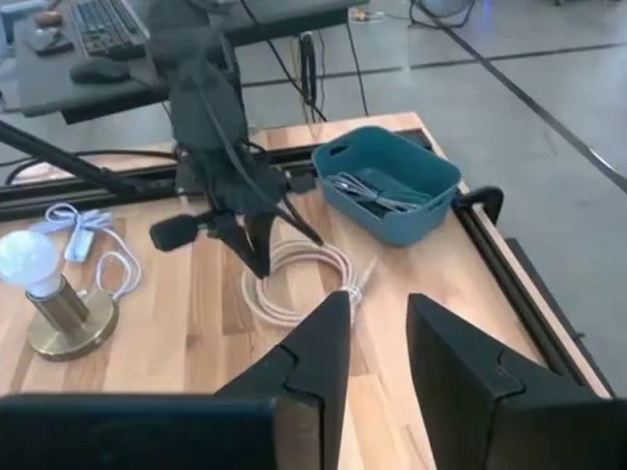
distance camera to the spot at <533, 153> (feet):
7.5
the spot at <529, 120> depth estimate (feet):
8.4
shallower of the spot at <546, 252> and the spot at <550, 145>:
spot at <546, 252>
